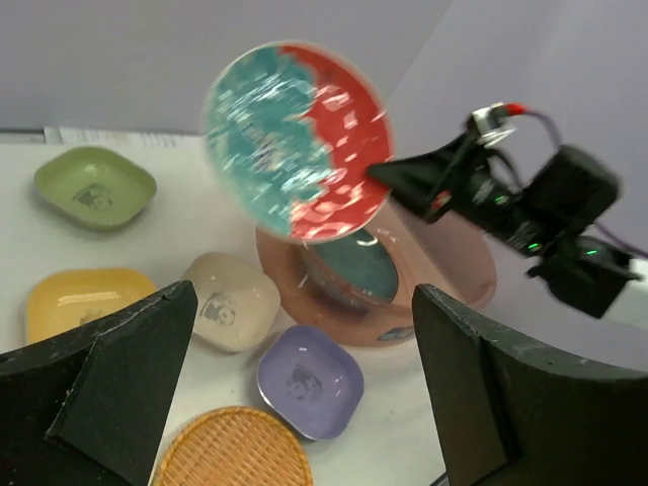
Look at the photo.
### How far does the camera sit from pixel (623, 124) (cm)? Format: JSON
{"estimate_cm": 65.3}

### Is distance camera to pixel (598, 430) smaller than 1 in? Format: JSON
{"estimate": false}

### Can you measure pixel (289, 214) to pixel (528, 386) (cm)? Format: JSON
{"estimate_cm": 34.8}

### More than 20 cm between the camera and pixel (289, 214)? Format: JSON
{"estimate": true}

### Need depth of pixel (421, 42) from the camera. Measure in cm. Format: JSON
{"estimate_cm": 91.1}

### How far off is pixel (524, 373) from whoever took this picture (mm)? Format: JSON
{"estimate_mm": 69}

